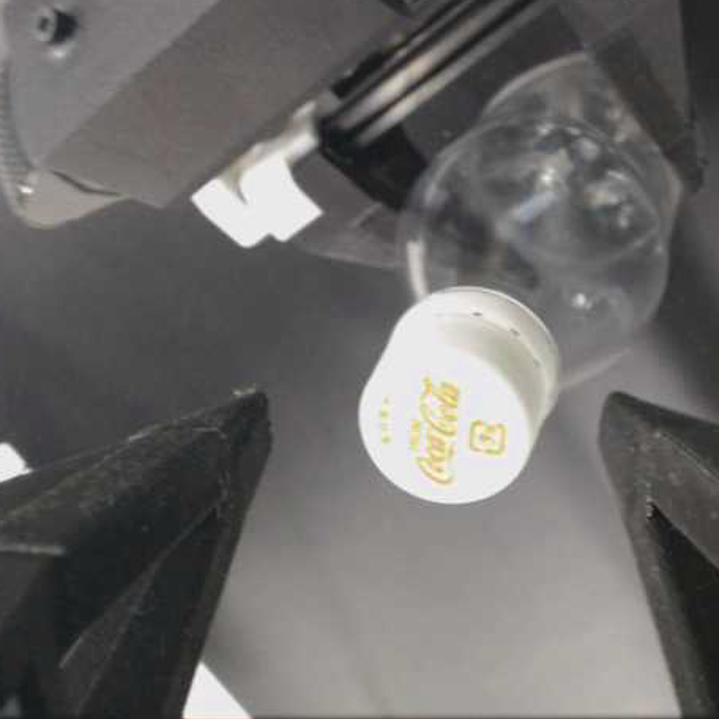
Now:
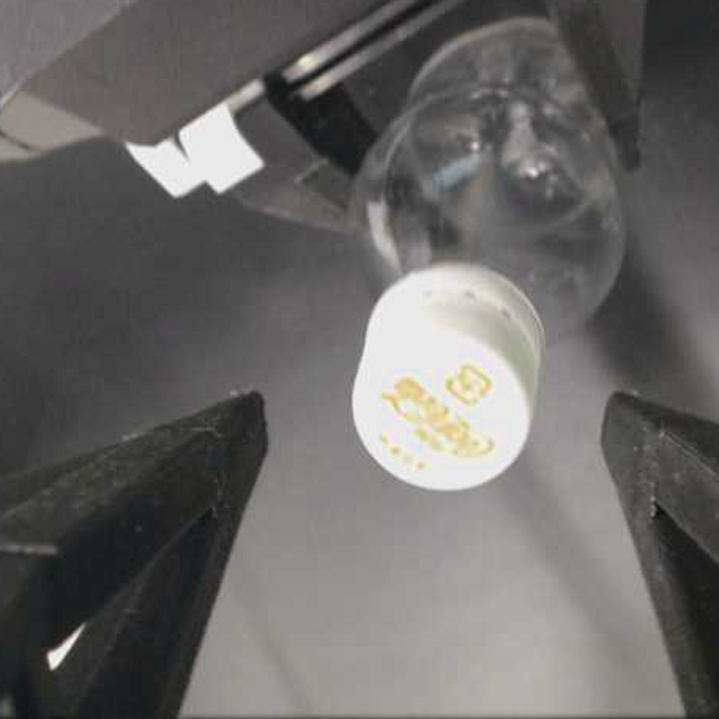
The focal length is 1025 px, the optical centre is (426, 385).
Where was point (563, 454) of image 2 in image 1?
hidden
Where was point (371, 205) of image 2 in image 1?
[417, 232]
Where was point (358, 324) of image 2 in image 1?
hidden
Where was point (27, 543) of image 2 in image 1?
on the gripper
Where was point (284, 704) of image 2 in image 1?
out of view
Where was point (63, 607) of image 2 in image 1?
on the gripper
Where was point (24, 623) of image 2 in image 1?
on the gripper
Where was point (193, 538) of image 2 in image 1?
on the gripper
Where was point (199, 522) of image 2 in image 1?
on the gripper
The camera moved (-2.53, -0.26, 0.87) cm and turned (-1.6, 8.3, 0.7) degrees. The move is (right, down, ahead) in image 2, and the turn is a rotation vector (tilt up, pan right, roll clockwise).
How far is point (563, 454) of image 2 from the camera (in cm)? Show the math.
In image 1: hidden, so can't triangulate
Depth by eye: about 41.8 cm
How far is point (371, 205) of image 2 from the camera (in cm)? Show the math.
In image 1: (417, 232)
Lens distortion: small
Corrected for the turn = (417, 232) rotated by (1.6, -8.3, -0.7) degrees = (265, 202)
Parallax in x = 265 - 371 = -106 px
Pixels from centre = 265 - 426 = -161 px
Depth = (focal length * move right - pixels from centre * move ahead) / parallax = (1025 * (-2.53) - (-161) * 0.87) / (-106) = (-2593.25 - (-140.07)) / (-106) = -2453.18 / (-106) = 23.1 cm
